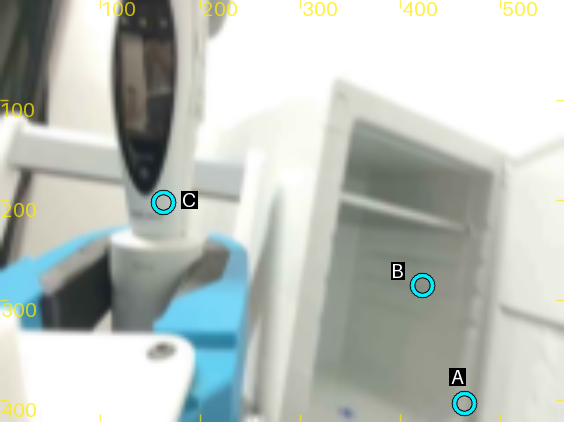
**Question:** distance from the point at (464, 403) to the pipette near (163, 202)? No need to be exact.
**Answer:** Approximately 0.57 m.

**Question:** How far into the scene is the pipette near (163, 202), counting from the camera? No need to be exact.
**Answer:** That's 0.11 m.

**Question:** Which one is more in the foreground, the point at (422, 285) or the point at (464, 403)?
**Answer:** The point at (464, 403) is closest.

